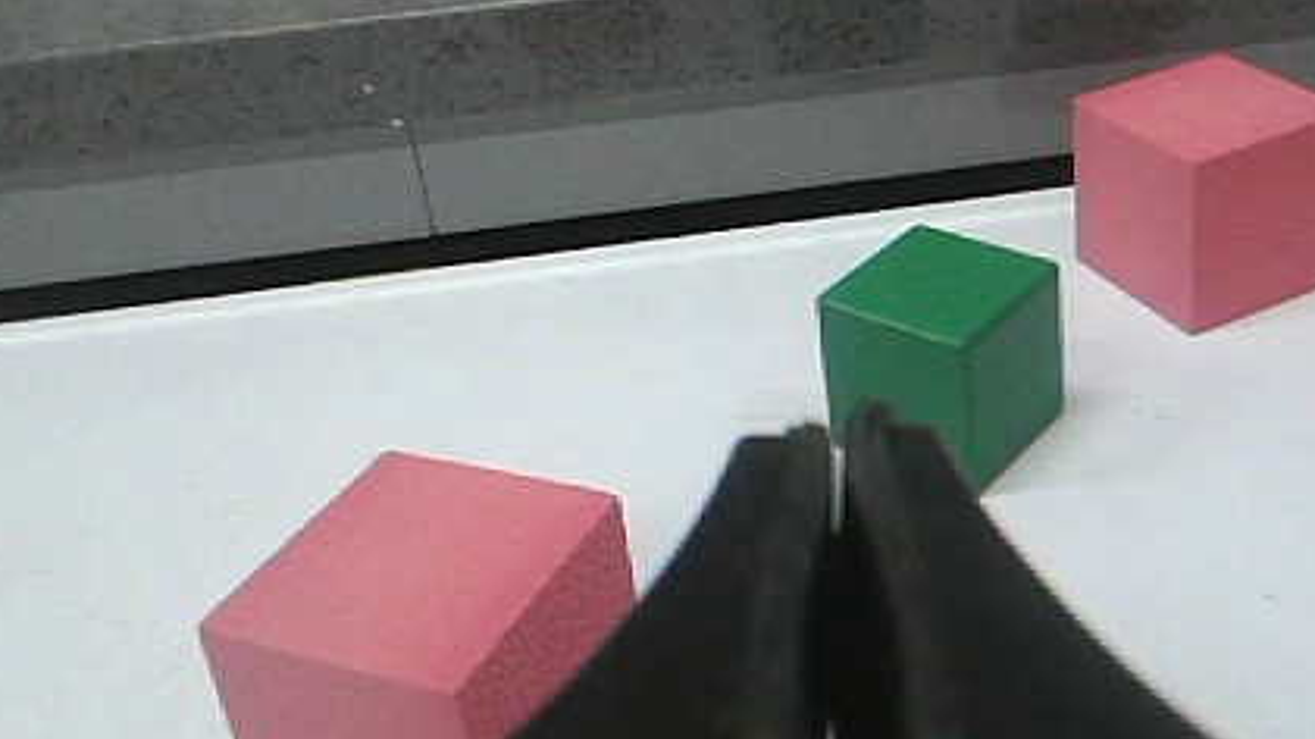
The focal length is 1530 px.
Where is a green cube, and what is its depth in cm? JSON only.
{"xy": [943, 324], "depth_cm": 39.6}
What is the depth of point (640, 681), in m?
0.081
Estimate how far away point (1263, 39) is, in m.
0.545
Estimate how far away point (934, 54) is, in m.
0.536
